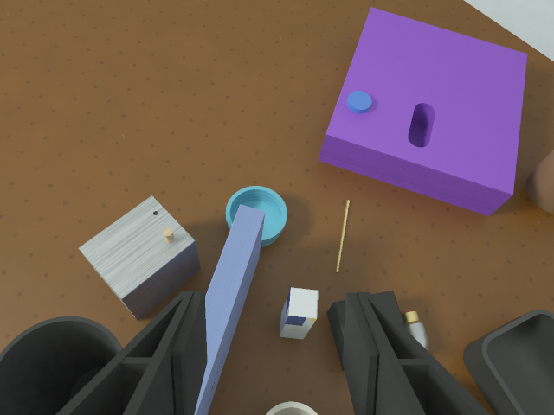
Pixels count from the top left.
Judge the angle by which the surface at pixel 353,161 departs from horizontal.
90 degrees

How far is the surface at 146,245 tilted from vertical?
90 degrees

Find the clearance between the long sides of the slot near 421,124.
2.3 centimetres

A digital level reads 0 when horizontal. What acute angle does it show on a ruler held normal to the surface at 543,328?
0 degrees

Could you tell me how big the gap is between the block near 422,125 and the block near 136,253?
17.8 centimetres

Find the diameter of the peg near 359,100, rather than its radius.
2.6 centimetres

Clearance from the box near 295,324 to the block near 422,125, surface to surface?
17.2 centimetres

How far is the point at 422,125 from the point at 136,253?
34.6 centimetres

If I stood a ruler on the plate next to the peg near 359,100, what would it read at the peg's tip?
0.7 centimetres

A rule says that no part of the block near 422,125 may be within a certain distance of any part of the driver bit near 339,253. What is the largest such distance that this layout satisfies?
3.8 centimetres

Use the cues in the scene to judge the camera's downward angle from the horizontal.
62 degrees

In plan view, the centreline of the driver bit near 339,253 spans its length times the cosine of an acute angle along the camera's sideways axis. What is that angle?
78 degrees

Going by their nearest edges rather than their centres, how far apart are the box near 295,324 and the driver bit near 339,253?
5.4 centimetres

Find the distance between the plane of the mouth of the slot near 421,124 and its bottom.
3.5 centimetres

